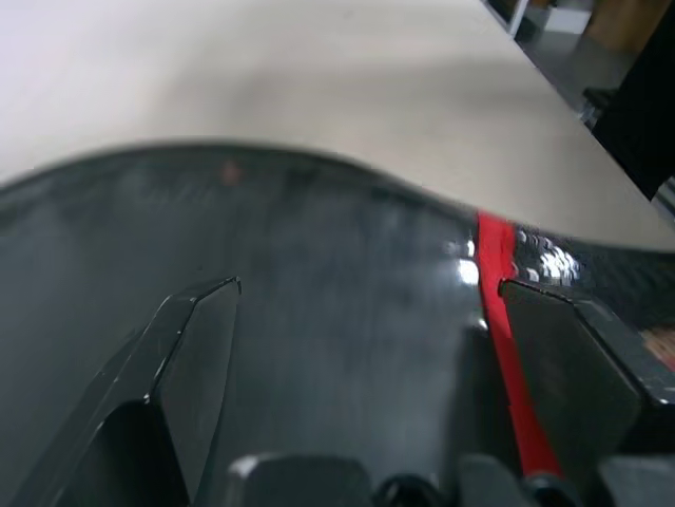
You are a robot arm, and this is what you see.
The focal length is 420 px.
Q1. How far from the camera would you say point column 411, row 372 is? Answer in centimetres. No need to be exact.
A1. 10

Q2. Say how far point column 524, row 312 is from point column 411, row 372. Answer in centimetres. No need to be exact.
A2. 3

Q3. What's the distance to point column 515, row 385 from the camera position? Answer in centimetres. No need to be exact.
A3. 10

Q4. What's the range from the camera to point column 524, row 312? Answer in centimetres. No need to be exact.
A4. 9

